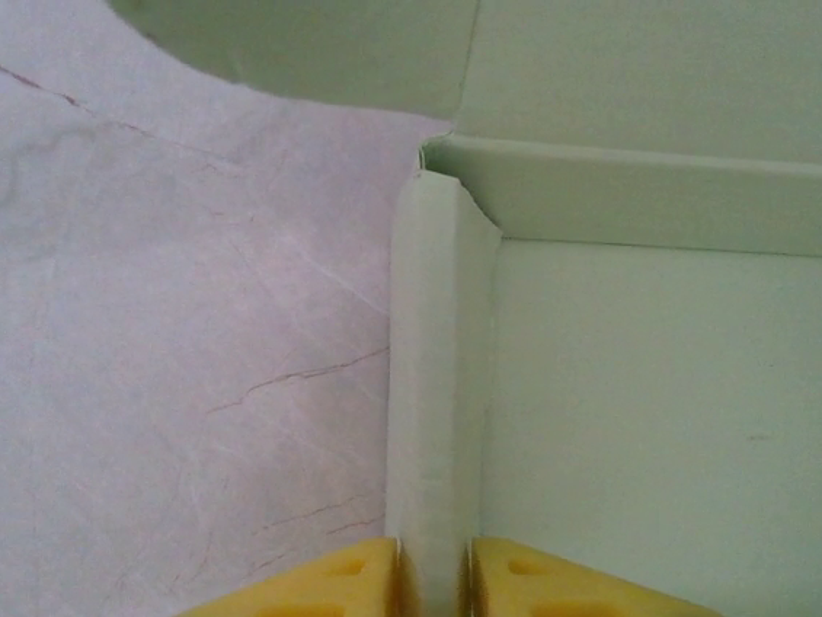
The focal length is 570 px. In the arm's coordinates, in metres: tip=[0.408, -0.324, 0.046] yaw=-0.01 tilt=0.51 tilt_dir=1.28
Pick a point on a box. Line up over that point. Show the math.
Box: at (648, 272)
Spot straight below the gripper: (435, 567)
Error right in the picture ≈ 0.049 m
Error up in the picture ≈ 0.052 m
Picture right, in the arm's axes = (cos(yaw), sin(yaw)) = (cos(-0.01), sin(-0.01)) = (1.000, -0.010)
Picture up, in the arm's axes = (-sin(yaw), cos(yaw)) = (0.010, 1.000)
Move = error right * picture right + error up * picture up = 0.049 * (1.000, -0.010) + 0.052 * (0.010, 1.000) = (0.050, 0.052) m
Target = tip + move = (0.408, -0.324) + (0.050, 0.052) = (0.458, -0.272) m
Distance to move = sqrt(0.050^2 + 0.052^2) = 0.072 m
Lined up to begin with (within 0.02 m)? 0.072 >= 0.02, so no
